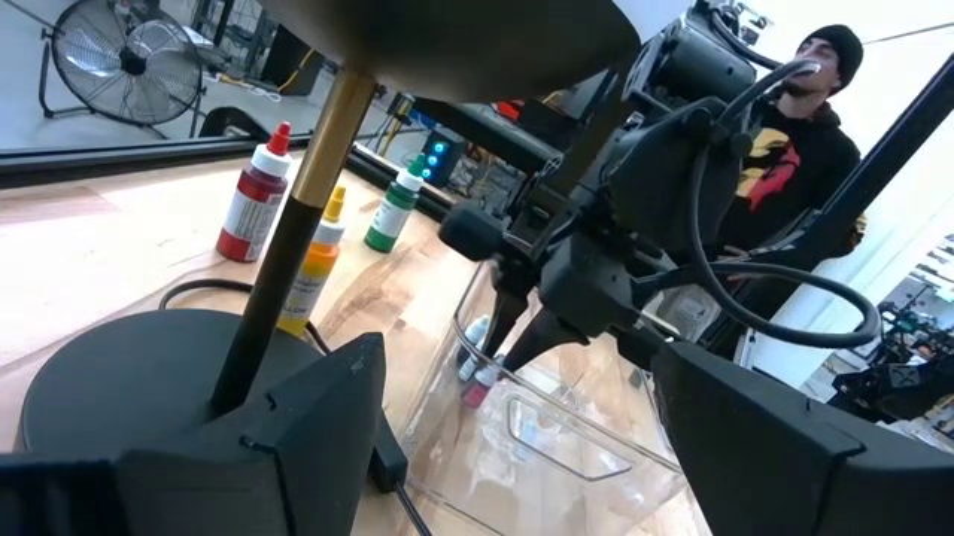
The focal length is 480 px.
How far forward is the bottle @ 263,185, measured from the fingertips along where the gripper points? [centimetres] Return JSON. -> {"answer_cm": 29.7}
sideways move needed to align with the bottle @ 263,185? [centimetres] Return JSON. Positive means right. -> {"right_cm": -19.0}
